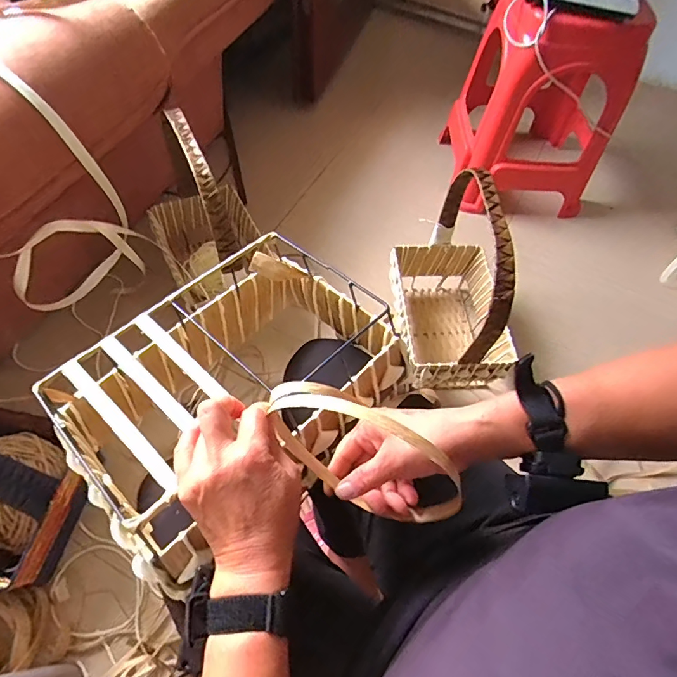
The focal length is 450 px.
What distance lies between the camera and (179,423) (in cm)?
38.7

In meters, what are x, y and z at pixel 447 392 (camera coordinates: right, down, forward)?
(0.268, 0.131, 1.103)

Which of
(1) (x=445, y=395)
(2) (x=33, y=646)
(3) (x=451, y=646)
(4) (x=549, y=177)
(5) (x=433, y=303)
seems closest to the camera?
(3) (x=451, y=646)

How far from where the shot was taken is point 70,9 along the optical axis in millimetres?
814

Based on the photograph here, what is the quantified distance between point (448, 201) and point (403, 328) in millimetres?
318

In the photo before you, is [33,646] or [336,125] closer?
[33,646]

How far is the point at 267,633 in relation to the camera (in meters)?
0.29

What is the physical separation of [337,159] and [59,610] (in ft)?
5.39

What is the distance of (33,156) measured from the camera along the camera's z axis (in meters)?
0.76

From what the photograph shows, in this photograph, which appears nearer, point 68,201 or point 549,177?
point 68,201

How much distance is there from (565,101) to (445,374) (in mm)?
1017

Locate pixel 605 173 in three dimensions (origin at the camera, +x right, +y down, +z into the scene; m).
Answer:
(0.865, -0.534, 1.459)

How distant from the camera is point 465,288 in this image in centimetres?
125.3

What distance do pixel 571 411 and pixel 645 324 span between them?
45.60 inches

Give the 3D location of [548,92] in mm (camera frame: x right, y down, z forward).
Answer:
(658, -771, 1411)

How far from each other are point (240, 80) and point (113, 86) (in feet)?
2.96

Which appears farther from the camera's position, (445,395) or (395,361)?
(445,395)

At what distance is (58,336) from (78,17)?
2.248 feet

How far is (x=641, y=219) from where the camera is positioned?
149.8 cm

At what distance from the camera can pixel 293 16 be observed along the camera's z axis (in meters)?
1.45

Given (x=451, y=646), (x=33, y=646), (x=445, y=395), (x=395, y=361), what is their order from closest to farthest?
(x=451, y=646)
(x=395, y=361)
(x=33, y=646)
(x=445, y=395)

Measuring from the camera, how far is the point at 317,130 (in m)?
1.76

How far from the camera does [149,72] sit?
96.4 cm
